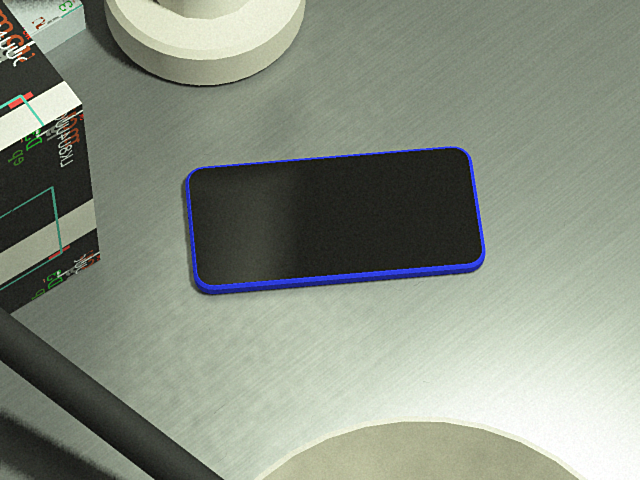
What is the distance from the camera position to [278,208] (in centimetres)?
149.2

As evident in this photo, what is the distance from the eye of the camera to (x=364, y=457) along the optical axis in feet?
4.59

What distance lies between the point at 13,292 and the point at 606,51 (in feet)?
1.22

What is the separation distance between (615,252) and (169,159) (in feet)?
0.84

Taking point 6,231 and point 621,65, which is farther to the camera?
point 621,65

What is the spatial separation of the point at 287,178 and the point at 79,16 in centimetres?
15.7

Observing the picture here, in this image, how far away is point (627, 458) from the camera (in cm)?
143.3

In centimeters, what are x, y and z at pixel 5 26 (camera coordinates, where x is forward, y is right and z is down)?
(135.8, -15.8, -10.8)

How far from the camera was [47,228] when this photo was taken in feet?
4.65

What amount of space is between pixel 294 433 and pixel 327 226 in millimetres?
123

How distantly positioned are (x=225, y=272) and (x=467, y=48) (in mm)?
204

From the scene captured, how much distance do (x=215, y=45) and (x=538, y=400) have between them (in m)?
0.27

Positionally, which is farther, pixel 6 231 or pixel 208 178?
pixel 208 178

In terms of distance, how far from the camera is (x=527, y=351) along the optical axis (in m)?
1.46

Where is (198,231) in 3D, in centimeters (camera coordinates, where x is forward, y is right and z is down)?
(148.4, -6.7, -0.5)

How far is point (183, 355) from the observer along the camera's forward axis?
1457 mm

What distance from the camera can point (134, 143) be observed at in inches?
59.84

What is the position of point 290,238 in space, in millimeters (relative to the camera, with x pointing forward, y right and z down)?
(1483, -16, -1)

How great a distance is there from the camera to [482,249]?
4.862 feet

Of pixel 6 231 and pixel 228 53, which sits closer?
pixel 6 231

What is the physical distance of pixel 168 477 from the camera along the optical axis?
1372 millimetres
